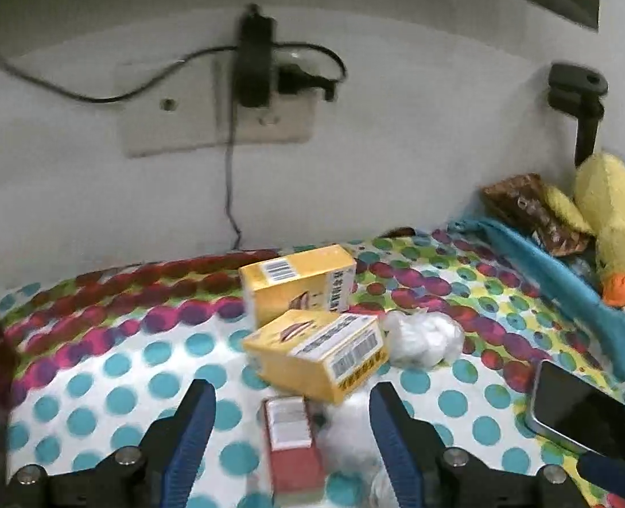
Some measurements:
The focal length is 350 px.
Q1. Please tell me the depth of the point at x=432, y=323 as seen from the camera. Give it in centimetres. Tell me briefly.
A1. The z-distance from the camera to the point at x=432, y=323 is 25.2 centimetres.

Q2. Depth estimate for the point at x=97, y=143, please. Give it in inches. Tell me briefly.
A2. The camera is separated from the point at x=97, y=143 by 10.4 inches.

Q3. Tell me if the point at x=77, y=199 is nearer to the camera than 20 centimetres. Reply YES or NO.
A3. NO.

